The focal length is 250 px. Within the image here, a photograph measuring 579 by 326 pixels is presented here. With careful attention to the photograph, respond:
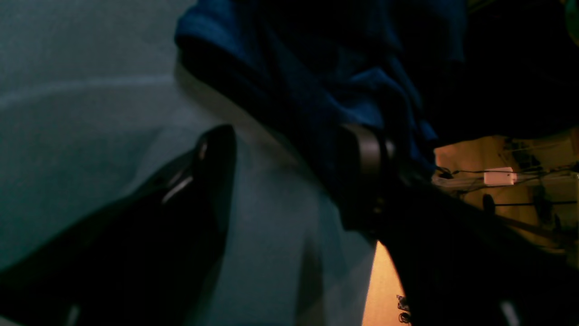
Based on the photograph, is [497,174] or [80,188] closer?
[80,188]

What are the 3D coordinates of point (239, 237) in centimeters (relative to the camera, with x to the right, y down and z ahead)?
(-2.6, 3.3, 11.4)

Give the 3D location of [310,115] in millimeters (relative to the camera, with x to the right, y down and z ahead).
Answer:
(9, -26, 129)

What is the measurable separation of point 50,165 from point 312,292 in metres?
0.13

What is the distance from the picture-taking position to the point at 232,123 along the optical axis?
0.398ft

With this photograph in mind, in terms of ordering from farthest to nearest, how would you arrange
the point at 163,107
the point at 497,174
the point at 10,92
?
the point at 497,174
the point at 163,107
the point at 10,92

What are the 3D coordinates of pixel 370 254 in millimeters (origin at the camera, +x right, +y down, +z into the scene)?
(52, 60, 167)

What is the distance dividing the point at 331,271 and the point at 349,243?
0.02 m

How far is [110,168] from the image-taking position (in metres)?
0.09

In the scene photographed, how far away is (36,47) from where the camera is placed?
80mm

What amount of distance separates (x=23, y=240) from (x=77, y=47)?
0.220 feet

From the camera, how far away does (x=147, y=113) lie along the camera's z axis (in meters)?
0.10

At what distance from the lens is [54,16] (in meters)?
0.08

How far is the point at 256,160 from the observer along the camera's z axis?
0.13m

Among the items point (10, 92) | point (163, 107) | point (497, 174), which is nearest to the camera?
point (10, 92)

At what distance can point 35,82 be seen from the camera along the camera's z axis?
0.264 feet

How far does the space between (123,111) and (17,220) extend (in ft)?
0.15

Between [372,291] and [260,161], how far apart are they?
11.6 cm

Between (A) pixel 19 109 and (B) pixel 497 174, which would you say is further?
(B) pixel 497 174

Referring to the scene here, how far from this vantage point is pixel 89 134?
3.41 inches

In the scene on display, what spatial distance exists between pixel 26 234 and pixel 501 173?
2113mm

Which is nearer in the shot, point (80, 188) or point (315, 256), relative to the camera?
point (80, 188)

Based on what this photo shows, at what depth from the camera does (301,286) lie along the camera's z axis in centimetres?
13.0
